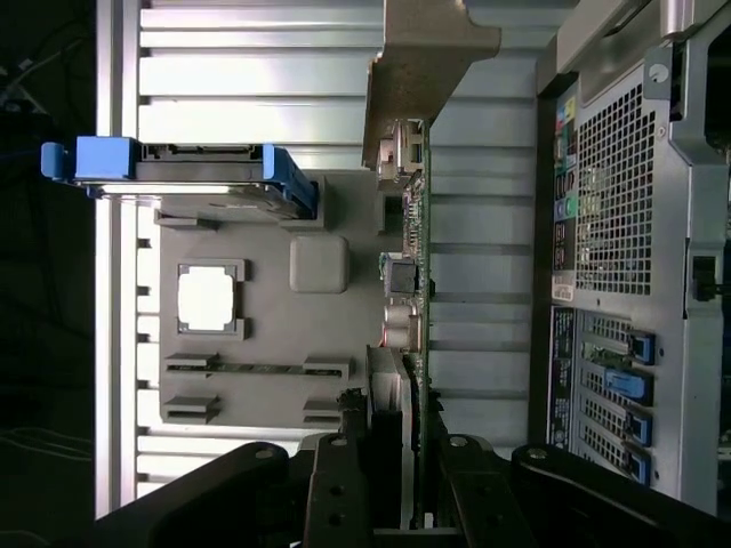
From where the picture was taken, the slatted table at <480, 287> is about 36.5 cm away.
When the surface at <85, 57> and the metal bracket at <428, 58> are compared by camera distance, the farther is the surface at <85, 57>.
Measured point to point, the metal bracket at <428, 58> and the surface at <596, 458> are 30.8 cm apart.
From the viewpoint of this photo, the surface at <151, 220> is 37.7 cm away.
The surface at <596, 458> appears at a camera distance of 30.9 cm.
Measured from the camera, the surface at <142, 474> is 38.5 cm away.
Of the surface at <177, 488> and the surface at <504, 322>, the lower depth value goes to the surface at <177, 488>.
